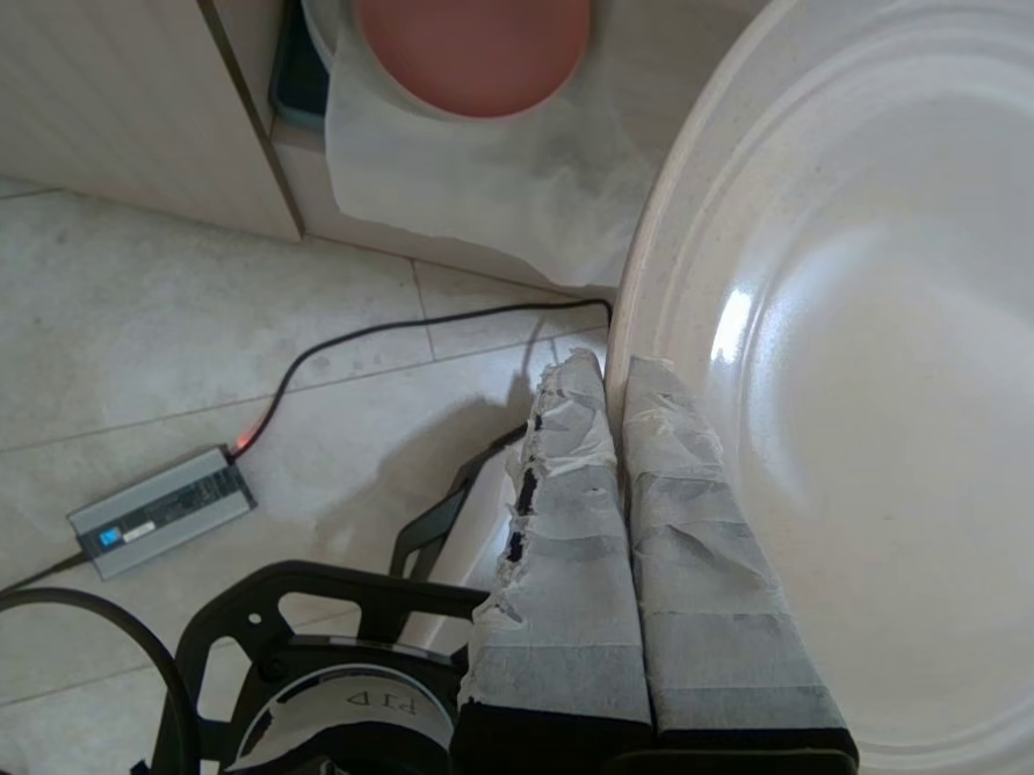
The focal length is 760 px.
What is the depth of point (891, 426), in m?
0.172
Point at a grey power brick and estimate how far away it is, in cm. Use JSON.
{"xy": [168, 508], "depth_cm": 103.6}
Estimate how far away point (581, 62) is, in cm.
66.7
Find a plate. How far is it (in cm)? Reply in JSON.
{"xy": [957, 291], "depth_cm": 17.0}
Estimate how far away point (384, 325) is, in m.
1.126
